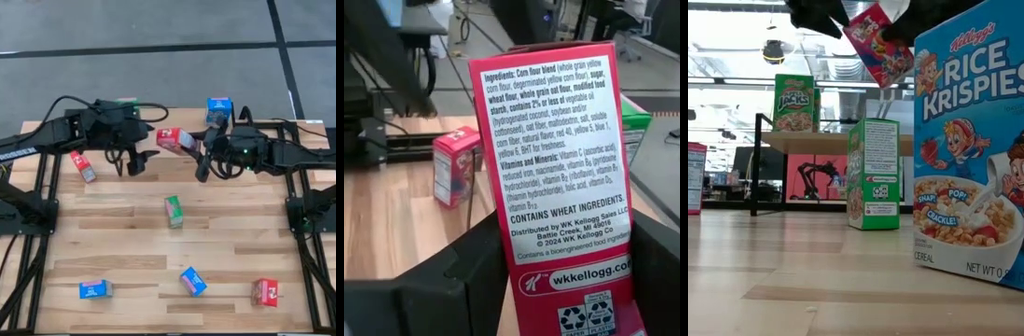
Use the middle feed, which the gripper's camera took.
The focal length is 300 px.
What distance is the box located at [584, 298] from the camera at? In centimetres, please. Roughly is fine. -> 9 cm.
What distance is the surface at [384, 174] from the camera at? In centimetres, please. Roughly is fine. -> 57 cm.
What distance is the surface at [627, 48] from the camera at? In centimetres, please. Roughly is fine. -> 454 cm.
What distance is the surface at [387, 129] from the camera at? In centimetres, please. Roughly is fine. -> 67 cm.
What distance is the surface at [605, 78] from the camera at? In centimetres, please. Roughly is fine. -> 8 cm.
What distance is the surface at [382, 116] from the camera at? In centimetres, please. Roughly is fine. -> 69 cm.
